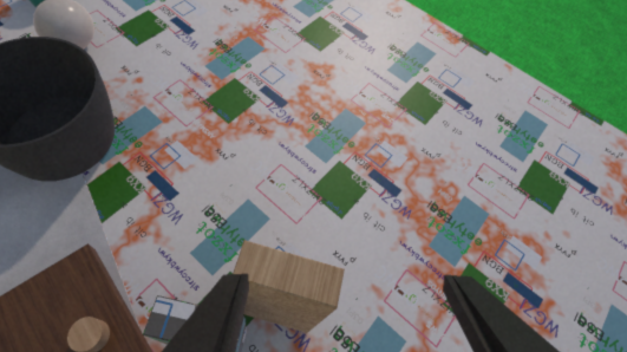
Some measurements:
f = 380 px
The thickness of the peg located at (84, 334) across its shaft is 2.2 centimetres.
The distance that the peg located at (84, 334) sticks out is 1.7 centimetres.
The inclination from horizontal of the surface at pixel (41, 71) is 83°.
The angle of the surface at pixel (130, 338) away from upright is 89°.
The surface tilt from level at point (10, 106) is 80°.
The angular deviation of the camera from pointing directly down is 29°.
